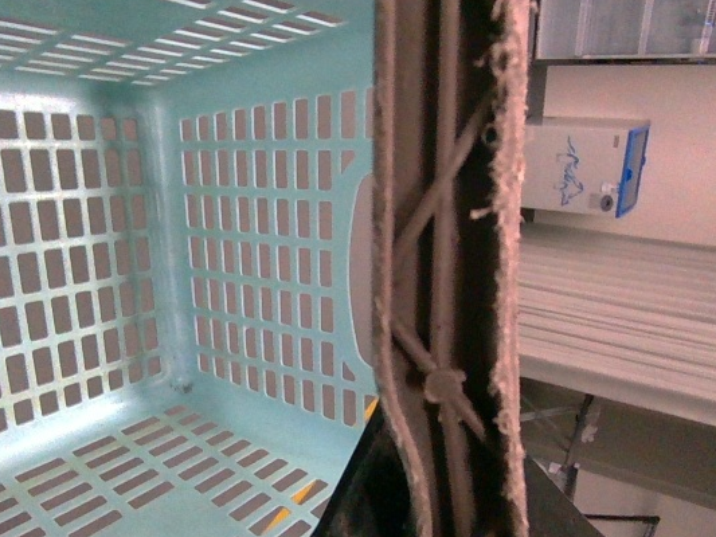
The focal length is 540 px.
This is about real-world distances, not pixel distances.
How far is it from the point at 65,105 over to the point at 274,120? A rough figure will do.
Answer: about 11 cm
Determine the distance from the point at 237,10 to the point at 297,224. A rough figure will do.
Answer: about 12 cm
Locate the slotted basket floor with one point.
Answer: 94,502
